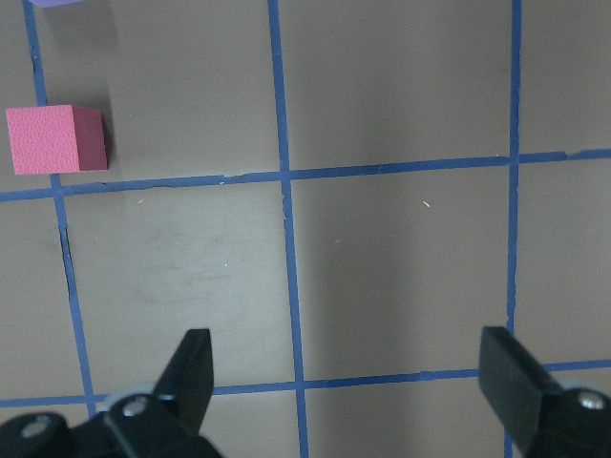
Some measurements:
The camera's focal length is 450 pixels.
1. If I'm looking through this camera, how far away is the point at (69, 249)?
479 mm.
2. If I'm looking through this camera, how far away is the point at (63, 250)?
479 mm.
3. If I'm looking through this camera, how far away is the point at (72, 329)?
494 mm.
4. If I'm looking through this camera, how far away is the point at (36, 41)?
441 mm.
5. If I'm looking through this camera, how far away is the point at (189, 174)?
465 mm.
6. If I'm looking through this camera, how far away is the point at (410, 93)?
453 mm.
